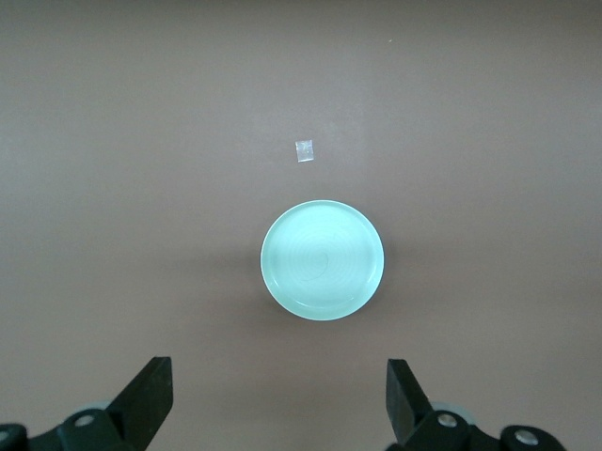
**Question:** How far off is point <221, 241> from whoever took this picture in mm? A rough figure will do.
**Answer:** 563 millimetres, roughly.

**Question:** How far off is point <225, 374> from point <324, 333> in mm? A rough figure will do.
**Answer:** Somewhere around 176 millimetres.

**Question:** camera to point <225, 374> distance pls
Give it in mm. A rough figure will do.
**Answer:** Roughly 589 millimetres.

**Question:** How far away does point <324, 333> sit from the point where this was shot in mm? A rough figure will do.
**Answer:** About 577 millimetres.

**Question:** Point <221, 241> from point <189, 262>, distance in mm? A rough figure will do.
**Answer:** About 61 millimetres, straight-line.

**Question:** i need the depth for point <367, 356>
Give it in mm. A rough figure will do.
**Answer:** Estimated at 579 millimetres.

